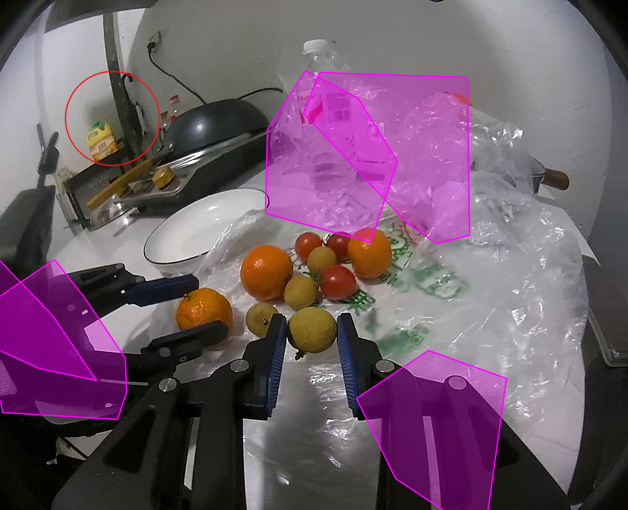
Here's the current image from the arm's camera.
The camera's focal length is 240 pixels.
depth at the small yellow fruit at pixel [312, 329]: 11 cm
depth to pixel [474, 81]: 35 cm
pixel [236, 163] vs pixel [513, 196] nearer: pixel [513, 196]
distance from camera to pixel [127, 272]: 15 cm
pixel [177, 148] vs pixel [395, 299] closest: pixel [395, 299]
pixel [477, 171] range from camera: 16 cm
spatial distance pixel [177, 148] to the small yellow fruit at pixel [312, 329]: 52 cm
